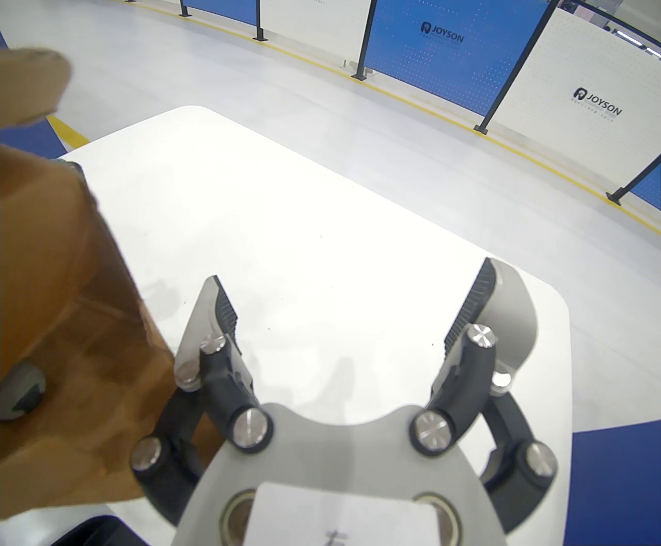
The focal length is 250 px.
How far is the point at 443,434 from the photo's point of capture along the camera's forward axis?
5.6 cm

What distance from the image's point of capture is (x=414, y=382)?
0.33 metres

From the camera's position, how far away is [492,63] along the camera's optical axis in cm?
223.8

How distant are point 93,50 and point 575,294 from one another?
15.618 ft

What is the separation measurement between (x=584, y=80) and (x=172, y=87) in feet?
11.59

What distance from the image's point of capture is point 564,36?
72.76 inches

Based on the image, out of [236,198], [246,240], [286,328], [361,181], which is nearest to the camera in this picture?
[286,328]

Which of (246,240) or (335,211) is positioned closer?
(246,240)

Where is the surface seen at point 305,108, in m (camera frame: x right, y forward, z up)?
(-0.313, 2.211, 1.363)

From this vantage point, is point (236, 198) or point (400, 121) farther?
point (400, 121)

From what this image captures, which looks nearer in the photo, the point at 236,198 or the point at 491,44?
the point at 236,198

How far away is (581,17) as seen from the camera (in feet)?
5.63

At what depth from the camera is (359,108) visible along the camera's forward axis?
241.3 centimetres

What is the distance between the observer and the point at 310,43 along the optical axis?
9.695 ft

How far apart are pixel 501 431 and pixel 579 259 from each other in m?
2.28

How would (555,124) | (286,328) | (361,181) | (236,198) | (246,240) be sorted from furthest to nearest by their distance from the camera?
(555,124) > (361,181) > (236,198) > (246,240) > (286,328)

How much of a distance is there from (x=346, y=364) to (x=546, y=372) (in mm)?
319

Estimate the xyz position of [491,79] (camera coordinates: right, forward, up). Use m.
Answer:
(1.445, 2.320, 1.730)

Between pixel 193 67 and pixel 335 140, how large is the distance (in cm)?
177.7

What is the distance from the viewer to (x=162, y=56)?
2394 mm

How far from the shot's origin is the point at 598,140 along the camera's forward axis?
215.6cm

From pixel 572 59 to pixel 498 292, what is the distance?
10.196 feet

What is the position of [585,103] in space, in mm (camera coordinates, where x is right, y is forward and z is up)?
(2138, 2048, 1367)
